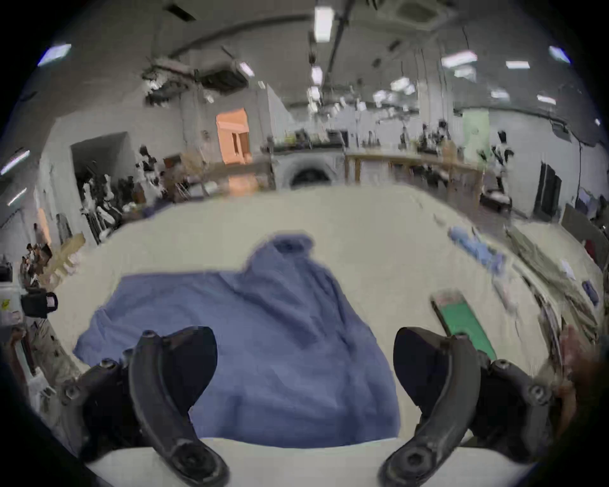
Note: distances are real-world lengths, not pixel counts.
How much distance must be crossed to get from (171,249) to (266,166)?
4.024 feet

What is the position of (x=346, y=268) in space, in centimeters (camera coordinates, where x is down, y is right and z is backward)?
(5.4, 9.1, -38.4)

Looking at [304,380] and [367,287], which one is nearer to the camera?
[304,380]

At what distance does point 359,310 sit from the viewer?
0.936 feet

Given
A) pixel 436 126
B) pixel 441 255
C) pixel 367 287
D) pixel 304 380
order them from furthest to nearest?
pixel 436 126
pixel 441 255
pixel 367 287
pixel 304 380

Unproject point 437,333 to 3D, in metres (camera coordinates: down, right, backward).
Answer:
(0.145, 0.215, -0.217)

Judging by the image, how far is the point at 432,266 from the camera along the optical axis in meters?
0.35

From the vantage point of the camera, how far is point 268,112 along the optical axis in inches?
192.33

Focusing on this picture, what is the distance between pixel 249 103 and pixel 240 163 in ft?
17.19

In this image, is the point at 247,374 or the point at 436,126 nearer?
the point at 247,374

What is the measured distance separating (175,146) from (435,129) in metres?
8.42

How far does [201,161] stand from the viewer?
1.45 m

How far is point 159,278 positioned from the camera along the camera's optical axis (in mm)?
368

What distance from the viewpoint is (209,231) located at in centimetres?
60.8

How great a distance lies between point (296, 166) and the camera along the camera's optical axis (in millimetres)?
1352

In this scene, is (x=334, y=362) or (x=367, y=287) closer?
(x=334, y=362)

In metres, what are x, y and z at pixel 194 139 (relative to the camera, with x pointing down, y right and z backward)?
(-3.407, -3.587, -4.549)

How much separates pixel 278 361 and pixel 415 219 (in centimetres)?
61.4

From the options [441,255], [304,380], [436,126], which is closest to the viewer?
[304,380]

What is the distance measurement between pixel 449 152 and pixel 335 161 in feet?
5.31

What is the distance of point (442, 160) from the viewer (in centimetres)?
123.4

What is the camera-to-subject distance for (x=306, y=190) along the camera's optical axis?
0.98 meters

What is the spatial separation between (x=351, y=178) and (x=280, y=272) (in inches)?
52.59
